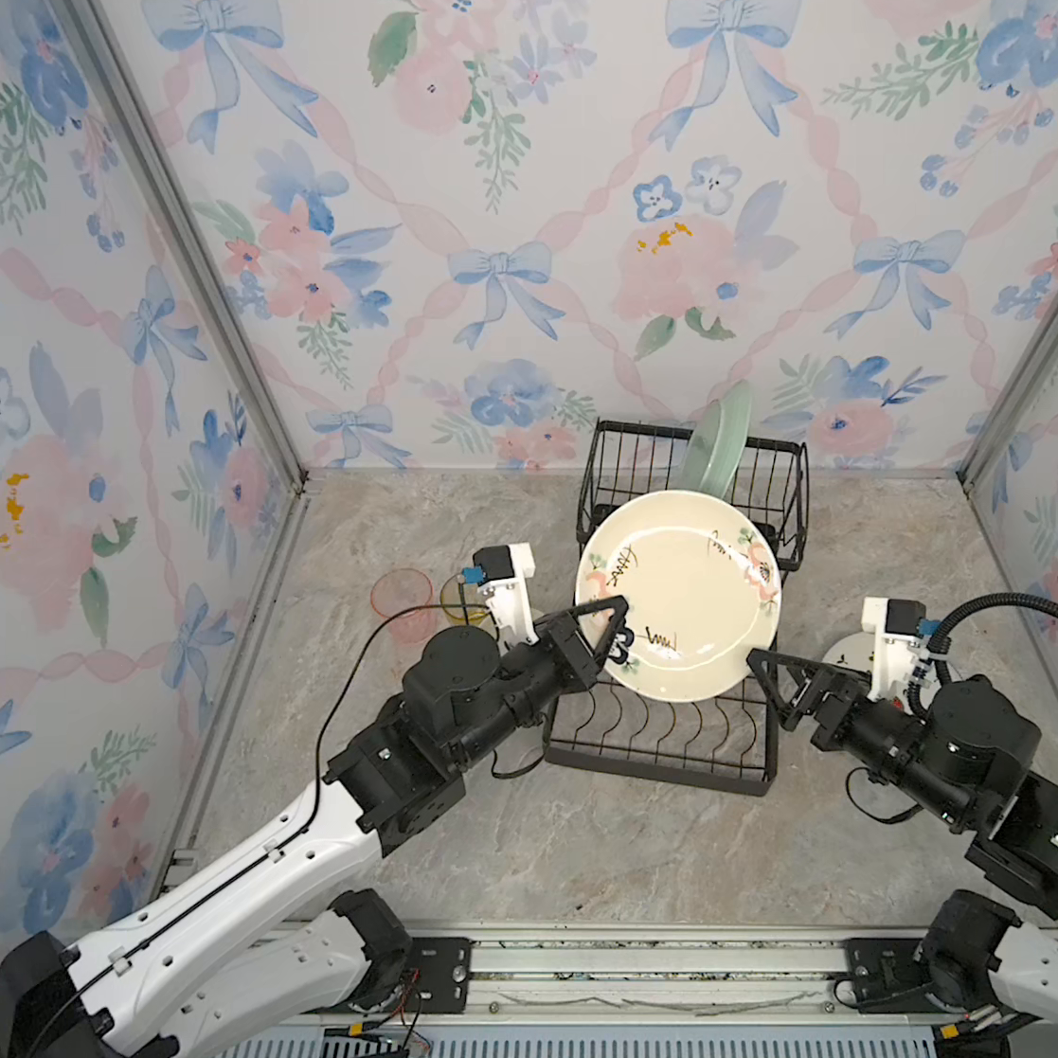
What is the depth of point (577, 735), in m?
0.91
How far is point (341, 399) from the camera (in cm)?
114.8
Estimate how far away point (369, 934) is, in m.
0.65
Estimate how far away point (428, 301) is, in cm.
101.6
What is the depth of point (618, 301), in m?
1.02
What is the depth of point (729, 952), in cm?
78.1
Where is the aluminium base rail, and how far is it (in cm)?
(778, 1005), 73.8 cm
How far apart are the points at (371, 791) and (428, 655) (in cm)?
10.6
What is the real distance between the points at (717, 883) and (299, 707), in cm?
58.2
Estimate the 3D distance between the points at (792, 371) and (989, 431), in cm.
36.6
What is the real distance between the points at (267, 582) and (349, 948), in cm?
67.2
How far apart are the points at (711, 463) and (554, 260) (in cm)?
41.0
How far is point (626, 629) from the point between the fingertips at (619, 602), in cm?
2.6
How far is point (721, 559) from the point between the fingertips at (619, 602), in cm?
10.7
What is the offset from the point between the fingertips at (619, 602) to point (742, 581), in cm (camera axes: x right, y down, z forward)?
11.9, -2.0, 1.1
